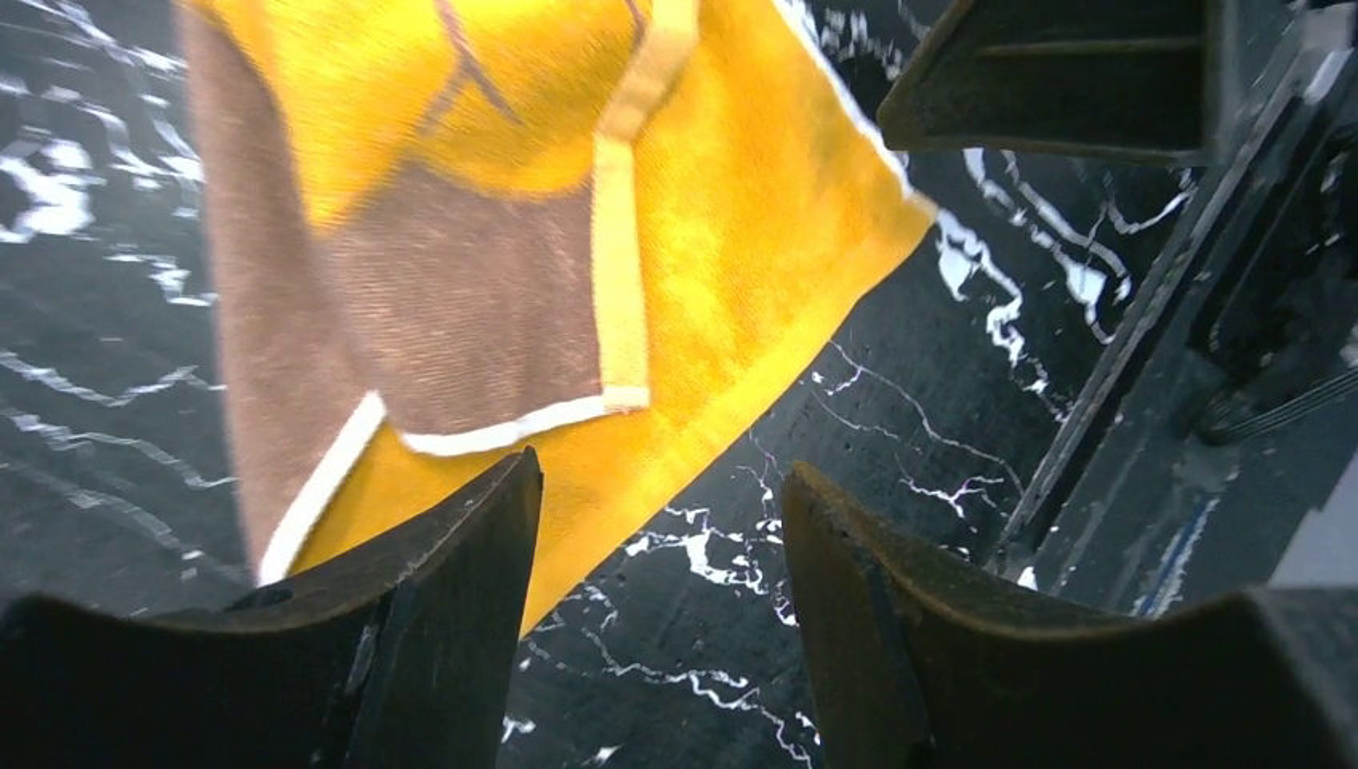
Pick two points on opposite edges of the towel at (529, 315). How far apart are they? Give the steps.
Real size ≈ 19.4 cm
Edges: (218, 315), (846, 315)
Size in the image = 846 - 218 = 628 px
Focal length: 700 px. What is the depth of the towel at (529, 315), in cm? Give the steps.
Depth = focal length · real size / size in the image = 700 · 19.4 / 628 = 21.6 cm
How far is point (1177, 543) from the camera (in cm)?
29.7
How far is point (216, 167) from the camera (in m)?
0.18
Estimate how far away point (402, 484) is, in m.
0.20
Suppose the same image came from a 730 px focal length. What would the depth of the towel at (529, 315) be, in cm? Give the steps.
Depth = focal length · real size / size in the image = 730 · 19.4 / 628 = 22.6 cm
